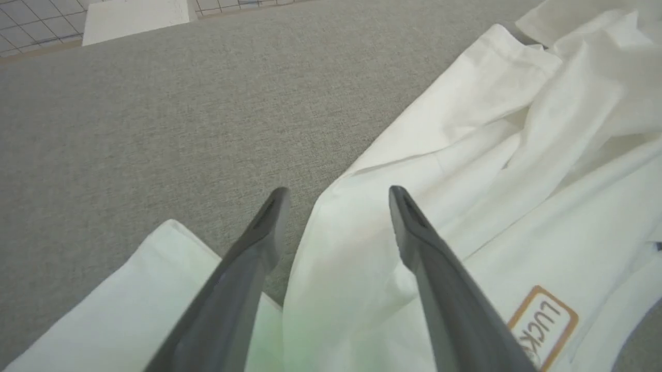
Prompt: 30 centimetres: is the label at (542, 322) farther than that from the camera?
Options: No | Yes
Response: No

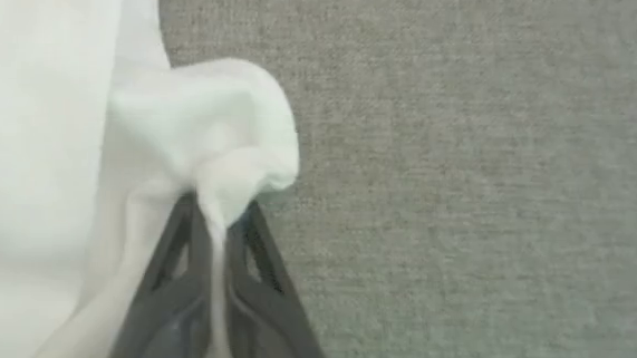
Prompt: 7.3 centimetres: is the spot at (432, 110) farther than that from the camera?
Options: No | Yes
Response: Yes

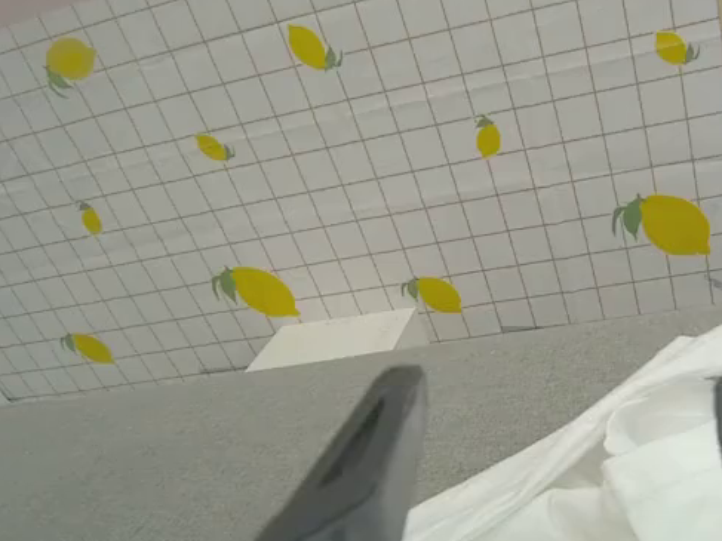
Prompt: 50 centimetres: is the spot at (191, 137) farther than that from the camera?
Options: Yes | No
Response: Yes

